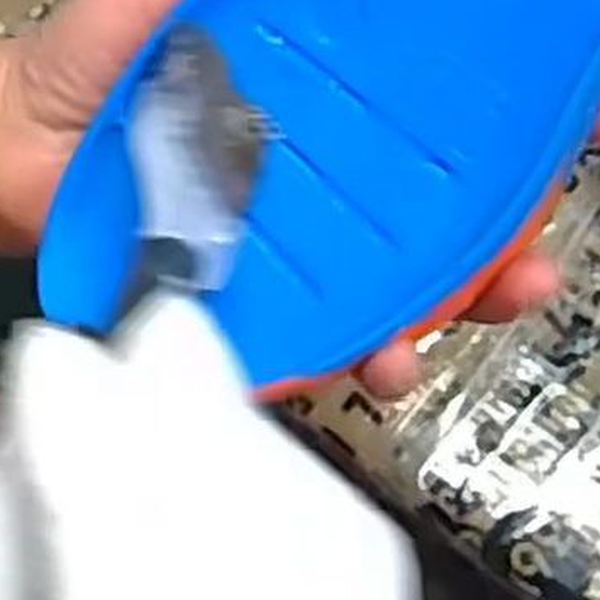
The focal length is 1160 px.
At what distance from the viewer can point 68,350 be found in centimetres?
20.9

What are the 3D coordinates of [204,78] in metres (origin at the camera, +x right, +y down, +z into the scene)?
(-0.021, -0.050, 0.259)

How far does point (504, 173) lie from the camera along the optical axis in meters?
0.250

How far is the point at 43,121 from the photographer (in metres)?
0.287

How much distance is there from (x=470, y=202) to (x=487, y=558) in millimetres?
156

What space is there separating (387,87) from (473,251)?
0.042 m

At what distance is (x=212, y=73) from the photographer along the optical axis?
25.9 centimetres

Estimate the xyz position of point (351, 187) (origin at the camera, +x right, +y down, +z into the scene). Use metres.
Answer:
(0.012, -0.026, 0.264)

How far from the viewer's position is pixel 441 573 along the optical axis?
0.569m

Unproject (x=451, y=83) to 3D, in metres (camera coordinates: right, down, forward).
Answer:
(0.033, -0.048, 0.252)

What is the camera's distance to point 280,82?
0.868 ft

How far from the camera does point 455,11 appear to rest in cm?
24.7

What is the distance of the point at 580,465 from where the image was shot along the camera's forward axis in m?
0.374

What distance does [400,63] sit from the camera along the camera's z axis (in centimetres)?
25.5
